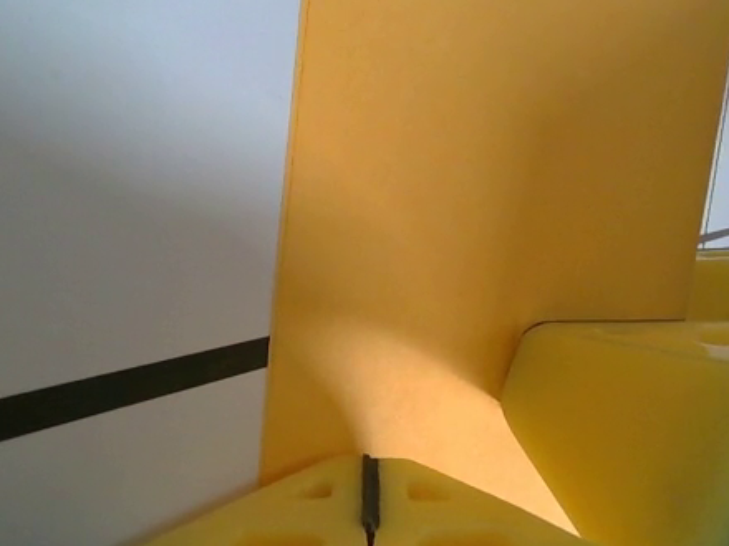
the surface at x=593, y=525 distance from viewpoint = 8.5 cm
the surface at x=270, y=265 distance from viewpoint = 7.9 cm
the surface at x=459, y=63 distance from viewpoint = 9.3 cm
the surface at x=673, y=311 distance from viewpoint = 12.8 cm
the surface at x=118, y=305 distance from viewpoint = 6.4 cm
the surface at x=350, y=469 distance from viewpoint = 8.7 cm
